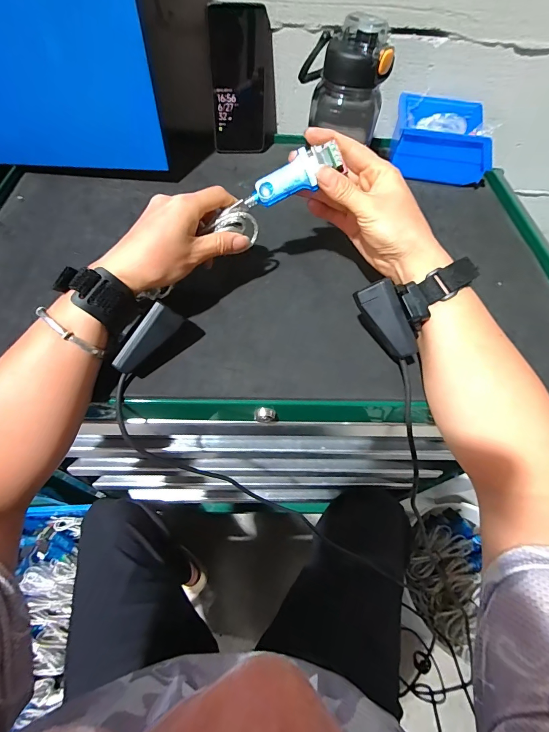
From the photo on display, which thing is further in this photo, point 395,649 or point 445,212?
point 395,649

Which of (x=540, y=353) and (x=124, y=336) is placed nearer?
(x=124, y=336)

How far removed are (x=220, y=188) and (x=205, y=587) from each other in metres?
1.067

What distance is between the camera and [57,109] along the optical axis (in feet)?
1.797

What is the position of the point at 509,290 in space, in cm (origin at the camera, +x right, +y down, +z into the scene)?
(27.2, -8.8, 40.0)

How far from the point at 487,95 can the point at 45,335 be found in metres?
0.662

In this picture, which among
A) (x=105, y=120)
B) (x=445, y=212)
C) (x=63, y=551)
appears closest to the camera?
(x=445, y=212)

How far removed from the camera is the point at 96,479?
621mm

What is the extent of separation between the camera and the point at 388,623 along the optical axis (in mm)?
519

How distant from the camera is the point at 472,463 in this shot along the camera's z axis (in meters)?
0.281

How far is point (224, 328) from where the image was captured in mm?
345

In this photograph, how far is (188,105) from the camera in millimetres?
486

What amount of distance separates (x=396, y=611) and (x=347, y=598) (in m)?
0.074

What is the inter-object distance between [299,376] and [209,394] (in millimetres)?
87

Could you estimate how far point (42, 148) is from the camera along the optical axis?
52.5 centimetres

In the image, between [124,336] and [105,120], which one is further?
[105,120]

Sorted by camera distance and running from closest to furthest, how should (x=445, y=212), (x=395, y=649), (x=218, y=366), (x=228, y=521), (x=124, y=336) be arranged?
(x=124, y=336)
(x=218, y=366)
(x=445, y=212)
(x=395, y=649)
(x=228, y=521)

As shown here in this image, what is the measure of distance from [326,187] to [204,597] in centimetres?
109.3

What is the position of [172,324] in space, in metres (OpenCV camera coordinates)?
(-0.090, -0.037, 0.295)

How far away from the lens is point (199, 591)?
0.973 metres

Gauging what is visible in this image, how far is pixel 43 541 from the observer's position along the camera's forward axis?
88.7cm

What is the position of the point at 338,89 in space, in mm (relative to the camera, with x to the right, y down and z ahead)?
(78, -341, 414)

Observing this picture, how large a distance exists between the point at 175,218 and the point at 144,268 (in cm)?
5.0
